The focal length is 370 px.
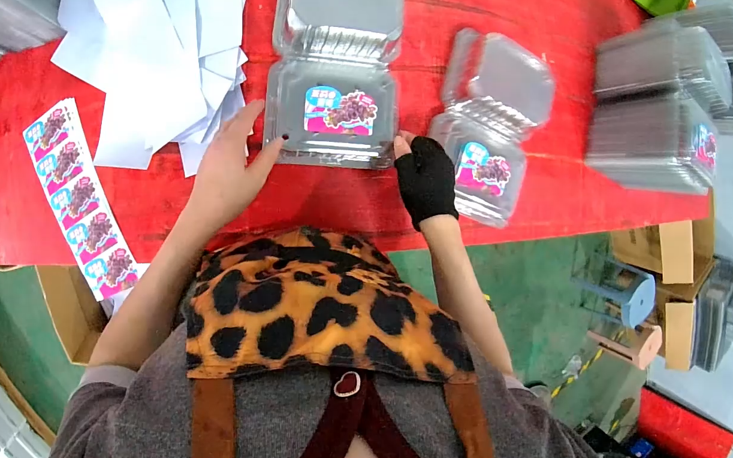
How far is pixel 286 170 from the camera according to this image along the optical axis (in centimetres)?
53.8

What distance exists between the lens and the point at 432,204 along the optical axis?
446 mm

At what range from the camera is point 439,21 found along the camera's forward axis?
555 millimetres

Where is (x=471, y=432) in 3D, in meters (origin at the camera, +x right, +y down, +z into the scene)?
(0.067, 0.126, 0.196)

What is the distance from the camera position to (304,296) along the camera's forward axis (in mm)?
260

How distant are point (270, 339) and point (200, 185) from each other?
0.214 m

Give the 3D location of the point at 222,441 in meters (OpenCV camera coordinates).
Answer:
(-0.075, 0.115, 0.162)

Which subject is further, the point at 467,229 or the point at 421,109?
the point at 467,229

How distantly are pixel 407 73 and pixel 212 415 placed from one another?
54.9cm

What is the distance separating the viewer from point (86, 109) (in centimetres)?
42.8

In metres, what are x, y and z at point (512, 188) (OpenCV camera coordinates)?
(0.243, -0.065, 0.576)

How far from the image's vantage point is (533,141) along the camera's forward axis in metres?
0.636

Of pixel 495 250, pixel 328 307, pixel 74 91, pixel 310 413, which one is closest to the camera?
pixel 310 413

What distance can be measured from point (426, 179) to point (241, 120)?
0.759 feet

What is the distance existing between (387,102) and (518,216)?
342 mm

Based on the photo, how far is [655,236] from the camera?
71.54 inches

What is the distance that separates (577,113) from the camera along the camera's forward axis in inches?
26.23

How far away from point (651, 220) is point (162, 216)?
1.150 metres

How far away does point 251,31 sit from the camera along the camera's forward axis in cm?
48.3

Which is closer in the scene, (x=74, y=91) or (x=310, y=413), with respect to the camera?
(x=310, y=413)

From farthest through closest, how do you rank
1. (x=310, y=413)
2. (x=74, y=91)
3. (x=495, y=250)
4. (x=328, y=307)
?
(x=495, y=250)
(x=74, y=91)
(x=328, y=307)
(x=310, y=413)

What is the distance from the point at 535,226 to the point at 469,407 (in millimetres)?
529
